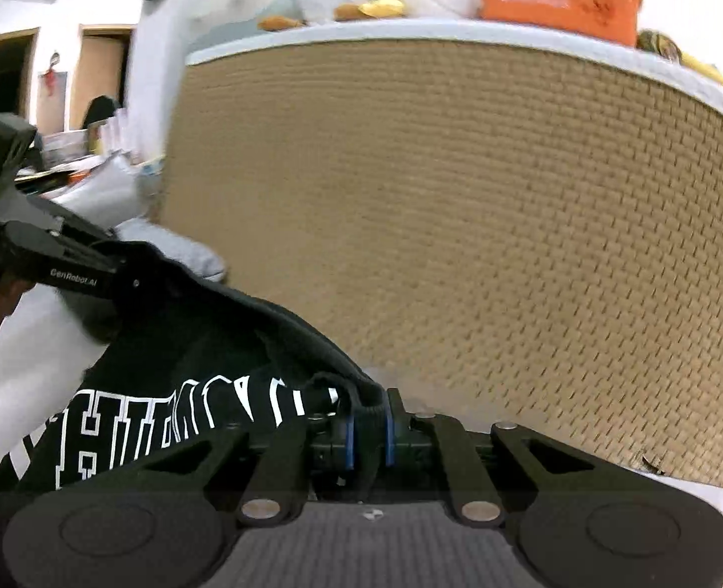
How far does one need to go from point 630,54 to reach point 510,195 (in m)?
0.19

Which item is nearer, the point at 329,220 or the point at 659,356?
the point at 659,356

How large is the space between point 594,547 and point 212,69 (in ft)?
2.19

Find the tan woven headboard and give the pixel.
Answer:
(469, 234)

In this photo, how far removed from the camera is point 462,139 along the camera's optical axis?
1.012 ft

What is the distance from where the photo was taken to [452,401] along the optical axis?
346 mm

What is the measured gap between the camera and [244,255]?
0.50 meters

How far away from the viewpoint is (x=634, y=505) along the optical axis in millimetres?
42

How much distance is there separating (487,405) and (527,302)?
10.7cm

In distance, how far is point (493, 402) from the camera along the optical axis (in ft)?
1.06

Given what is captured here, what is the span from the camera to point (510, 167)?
288 mm

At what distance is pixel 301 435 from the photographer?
8.0 centimetres

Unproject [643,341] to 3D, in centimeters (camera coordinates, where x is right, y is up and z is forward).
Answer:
(24.1, -3.8, 24.8)

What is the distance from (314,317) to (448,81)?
296 mm

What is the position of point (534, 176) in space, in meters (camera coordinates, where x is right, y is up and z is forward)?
(0.145, 0.101, 0.279)

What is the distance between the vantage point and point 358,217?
1.256 feet

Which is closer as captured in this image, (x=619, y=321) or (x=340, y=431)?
(x=340, y=431)

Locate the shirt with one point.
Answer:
[185,360]

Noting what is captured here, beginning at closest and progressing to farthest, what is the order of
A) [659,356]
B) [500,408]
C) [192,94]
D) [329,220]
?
[659,356]
[500,408]
[329,220]
[192,94]
